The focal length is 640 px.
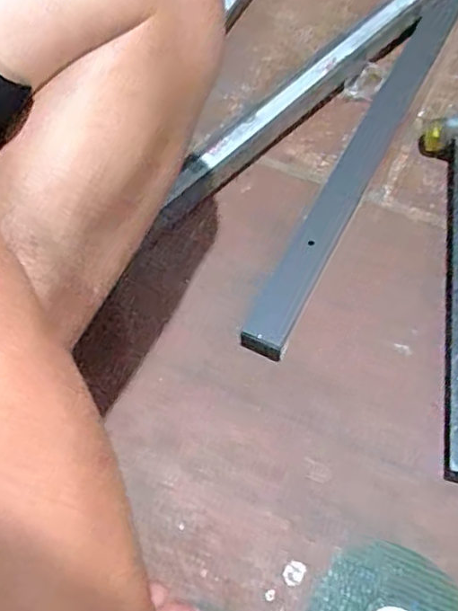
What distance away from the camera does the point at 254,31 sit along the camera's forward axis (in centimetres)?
77.4

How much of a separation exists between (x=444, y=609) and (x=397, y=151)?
0.430 meters

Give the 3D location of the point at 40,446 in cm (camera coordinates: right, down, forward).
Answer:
(-7.4, 5.5, 25.4)

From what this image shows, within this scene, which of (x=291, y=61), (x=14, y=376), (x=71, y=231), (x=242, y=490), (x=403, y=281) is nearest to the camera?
(x=14, y=376)

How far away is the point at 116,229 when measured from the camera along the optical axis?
381 mm

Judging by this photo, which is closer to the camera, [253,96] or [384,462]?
[384,462]

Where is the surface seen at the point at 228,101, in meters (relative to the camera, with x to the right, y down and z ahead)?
(-0.001, -0.216, 0.677)

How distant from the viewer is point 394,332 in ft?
1.777

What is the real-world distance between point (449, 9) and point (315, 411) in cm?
49.6

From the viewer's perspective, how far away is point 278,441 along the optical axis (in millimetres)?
496

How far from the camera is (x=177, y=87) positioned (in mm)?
383

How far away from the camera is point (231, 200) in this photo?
2.006 feet

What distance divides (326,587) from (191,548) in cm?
12.9

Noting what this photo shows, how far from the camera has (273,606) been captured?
43.4 cm

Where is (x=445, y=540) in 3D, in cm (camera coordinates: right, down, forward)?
(15.2, 16.4, 45.5)

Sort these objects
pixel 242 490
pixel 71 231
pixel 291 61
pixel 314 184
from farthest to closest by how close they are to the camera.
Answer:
1. pixel 291 61
2. pixel 314 184
3. pixel 242 490
4. pixel 71 231

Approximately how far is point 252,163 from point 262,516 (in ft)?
1.090

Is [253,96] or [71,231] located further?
[253,96]

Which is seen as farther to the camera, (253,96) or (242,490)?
(253,96)

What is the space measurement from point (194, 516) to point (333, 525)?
0.100m

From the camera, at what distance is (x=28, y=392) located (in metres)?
0.252

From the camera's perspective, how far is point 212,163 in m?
0.602

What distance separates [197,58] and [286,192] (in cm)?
24.8
